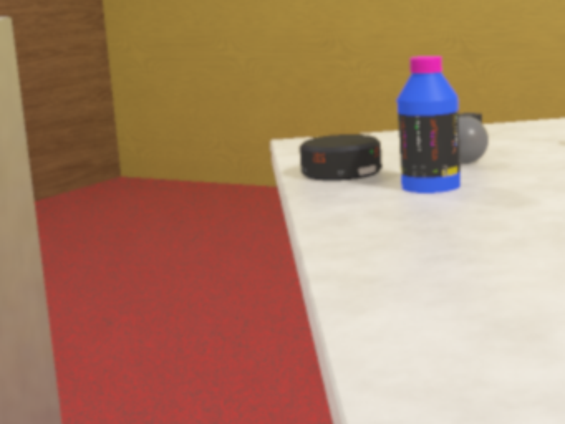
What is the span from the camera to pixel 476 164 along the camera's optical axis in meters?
1.002

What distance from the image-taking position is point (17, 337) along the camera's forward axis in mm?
1130

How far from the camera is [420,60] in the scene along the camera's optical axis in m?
0.874

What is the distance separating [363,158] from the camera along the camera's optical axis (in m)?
0.969

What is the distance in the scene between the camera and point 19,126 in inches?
47.68

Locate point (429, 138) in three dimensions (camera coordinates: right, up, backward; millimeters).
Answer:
(136, 68, -876)

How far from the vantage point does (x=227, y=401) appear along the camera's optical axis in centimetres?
243.7

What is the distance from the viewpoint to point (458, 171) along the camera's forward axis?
35.28 inches

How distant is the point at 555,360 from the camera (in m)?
0.493

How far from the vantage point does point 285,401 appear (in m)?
2.398
